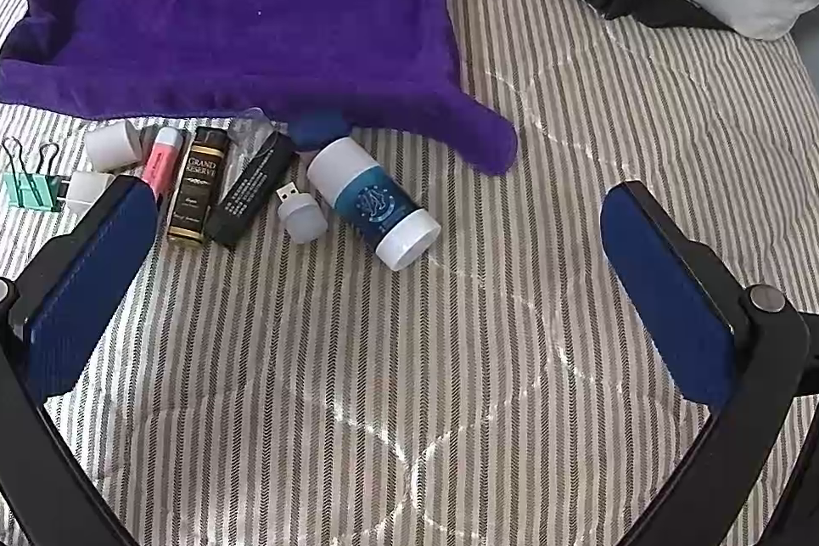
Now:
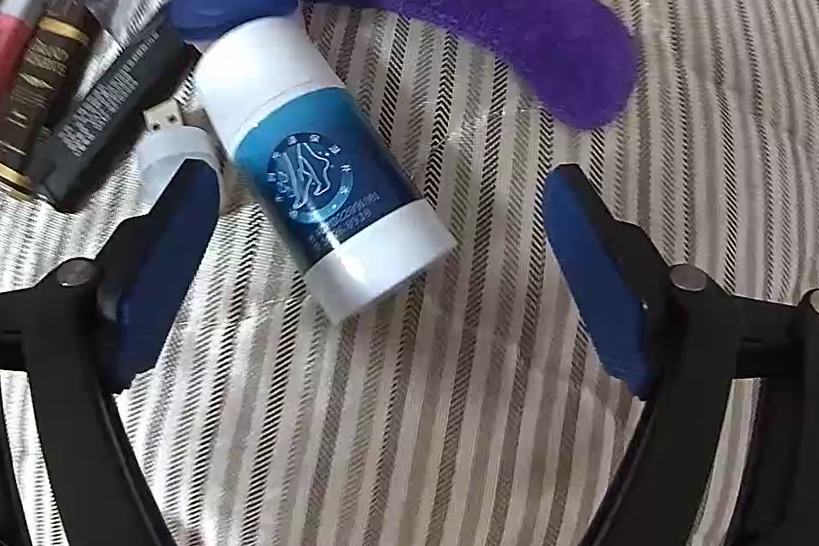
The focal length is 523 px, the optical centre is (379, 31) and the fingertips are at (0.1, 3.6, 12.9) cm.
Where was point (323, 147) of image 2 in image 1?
[380, 190]
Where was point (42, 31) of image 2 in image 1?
[194, 153]
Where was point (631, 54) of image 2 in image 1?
[517, 139]
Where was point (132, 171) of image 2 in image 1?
[269, 224]
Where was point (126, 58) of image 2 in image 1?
[257, 163]
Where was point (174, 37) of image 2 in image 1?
[286, 150]
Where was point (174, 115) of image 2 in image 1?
[293, 189]
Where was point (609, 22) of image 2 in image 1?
[504, 125]
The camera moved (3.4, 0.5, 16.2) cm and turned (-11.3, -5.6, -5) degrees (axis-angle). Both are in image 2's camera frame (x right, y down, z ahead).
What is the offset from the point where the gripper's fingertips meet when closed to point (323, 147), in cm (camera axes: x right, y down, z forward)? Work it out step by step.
Match in image 1: (380, 190)
Lens distortion: small
Corrected for the turn = (380, 190) rotated by (11.3, 5.6, 5) degrees = (421, 85)
Shift in x = 421 − 323 = 98 px
Pixels from centre = 421 − 379 = 42 px
Depth = (focal length × move right − pixels from centre × move ahead) / shift = (523 × 3.4 − 42 × 16.2) / 98 = (1778.2 − 680.4) / 98 = 1097.8 / 98 = 11.2 cm
Right of the camera = (x − centre x) × depth / focal length = (323 − 379) × 11.2 / 523 = -1.2 cm
Down from the camera = (y − centre y) × depth / focal length = (147 − 31) × 11.2 / 523 = 2.5 cm
Offset = (right, down, depth) − fingertips = (-1.2, 2.5, 11.2) − (0.1, 3.6, 12.9) = (-1.3, -1.1, -1.7) cm
Between the fingers? maybe
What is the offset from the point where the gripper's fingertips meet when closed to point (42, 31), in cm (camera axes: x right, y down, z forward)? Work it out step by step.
Match in image 1: (194, 153)
Lens distortion: too large to triangulate
Depth ≈ 16.3 cm
Right of the camera ≈ -12.4 cm
Down from the camera ≈ 0.0 cm
Offset = (right, down, depth) − fingertips = (-12.4, 0.0, 16.3) − (0.1, 3.6, 12.9) = (-12.5, -3.6, 3.4) cm
Between the fingers? no
